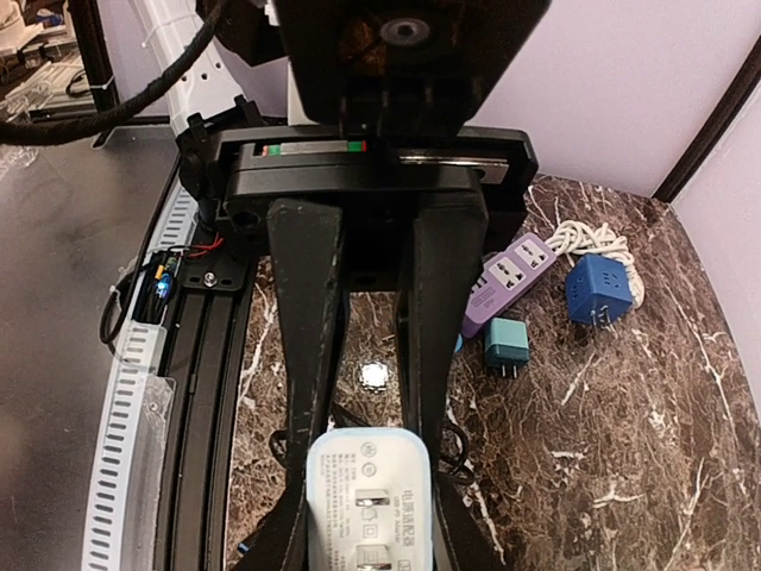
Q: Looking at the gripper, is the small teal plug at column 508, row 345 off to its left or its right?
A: right
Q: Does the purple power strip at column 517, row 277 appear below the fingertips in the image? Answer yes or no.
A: No
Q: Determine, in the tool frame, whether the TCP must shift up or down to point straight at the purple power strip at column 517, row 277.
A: down
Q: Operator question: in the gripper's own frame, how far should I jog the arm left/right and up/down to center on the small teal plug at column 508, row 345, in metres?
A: right: 0.134, down: 0.128
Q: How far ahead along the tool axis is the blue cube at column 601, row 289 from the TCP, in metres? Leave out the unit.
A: 0.294
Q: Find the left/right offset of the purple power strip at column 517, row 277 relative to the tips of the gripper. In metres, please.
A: right: 0.159
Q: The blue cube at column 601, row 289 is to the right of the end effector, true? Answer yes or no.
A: Yes
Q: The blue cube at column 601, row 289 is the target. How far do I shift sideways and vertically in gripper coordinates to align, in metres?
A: right: 0.250, down: 0.086
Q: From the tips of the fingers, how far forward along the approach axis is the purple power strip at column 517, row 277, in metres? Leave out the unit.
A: 0.325
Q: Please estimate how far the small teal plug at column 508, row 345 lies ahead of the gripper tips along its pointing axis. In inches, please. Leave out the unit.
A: 10.1
